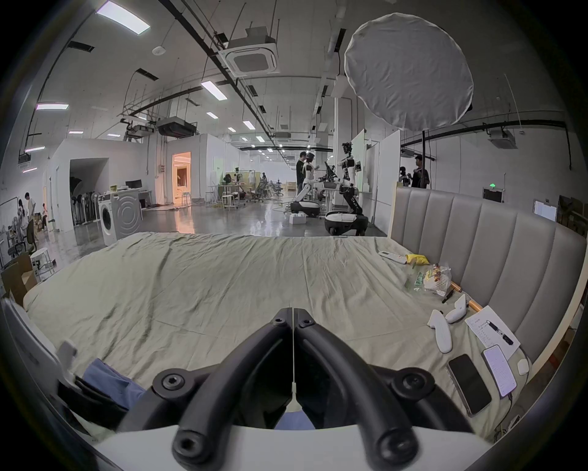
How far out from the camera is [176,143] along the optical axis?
18.956 ft

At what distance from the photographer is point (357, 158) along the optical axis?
376.0 centimetres

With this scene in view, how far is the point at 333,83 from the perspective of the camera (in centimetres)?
465.7

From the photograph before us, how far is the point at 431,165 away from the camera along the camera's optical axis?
18.985 ft

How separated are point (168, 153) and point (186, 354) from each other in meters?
8.654

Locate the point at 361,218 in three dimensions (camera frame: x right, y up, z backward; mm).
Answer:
(1086, 271, -2673)

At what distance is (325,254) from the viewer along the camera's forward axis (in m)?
0.814

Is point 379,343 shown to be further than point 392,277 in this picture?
No

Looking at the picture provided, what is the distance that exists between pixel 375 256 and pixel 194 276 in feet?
2.620

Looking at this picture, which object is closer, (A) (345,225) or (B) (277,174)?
(A) (345,225)

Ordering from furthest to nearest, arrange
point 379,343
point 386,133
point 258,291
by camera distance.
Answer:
point 386,133 > point 258,291 > point 379,343

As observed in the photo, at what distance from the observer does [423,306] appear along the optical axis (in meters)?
0.413

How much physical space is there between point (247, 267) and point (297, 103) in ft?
25.408

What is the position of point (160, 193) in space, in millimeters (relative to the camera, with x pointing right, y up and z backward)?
(-5685, 1771, -5796)

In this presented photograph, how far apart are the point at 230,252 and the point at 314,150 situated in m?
7.107

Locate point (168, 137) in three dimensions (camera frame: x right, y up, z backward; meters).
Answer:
(-5.665, 4.384, -5.643)

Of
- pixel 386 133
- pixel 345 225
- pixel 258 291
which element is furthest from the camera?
pixel 386 133

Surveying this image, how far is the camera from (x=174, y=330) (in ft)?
1.022

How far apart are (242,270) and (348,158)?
98.51 inches

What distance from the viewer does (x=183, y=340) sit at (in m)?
0.292

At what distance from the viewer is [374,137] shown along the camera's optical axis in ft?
18.877

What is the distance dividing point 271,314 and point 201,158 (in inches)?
297.27

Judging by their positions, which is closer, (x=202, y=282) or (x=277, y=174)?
(x=202, y=282)
